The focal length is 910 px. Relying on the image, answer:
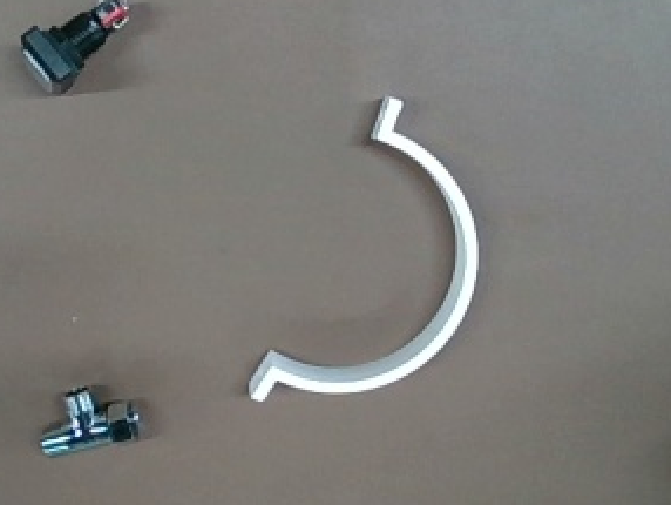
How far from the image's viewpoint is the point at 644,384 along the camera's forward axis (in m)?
0.587

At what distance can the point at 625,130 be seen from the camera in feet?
1.832

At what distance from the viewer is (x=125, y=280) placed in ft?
1.771

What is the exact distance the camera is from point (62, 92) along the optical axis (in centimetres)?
50.9

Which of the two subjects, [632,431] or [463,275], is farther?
[632,431]

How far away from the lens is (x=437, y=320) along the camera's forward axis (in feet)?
1.822

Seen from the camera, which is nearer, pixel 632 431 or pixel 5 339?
pixel 5 339

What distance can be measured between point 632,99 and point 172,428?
1.104 ft

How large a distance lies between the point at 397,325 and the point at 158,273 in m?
0.148

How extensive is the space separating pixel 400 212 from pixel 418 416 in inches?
4.99

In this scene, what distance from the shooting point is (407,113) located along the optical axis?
0.542 m

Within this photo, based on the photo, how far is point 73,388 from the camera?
548 mm

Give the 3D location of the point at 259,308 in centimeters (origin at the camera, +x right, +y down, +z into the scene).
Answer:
(-4.7, 3.4, 55.2)

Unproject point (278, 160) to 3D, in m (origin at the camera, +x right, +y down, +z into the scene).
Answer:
(-0.035, -0.054, 0.538)

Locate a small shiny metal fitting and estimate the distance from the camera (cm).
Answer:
(87, 426), 53.9 cm

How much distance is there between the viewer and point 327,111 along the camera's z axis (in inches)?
21.11

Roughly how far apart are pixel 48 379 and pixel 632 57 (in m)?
0.396
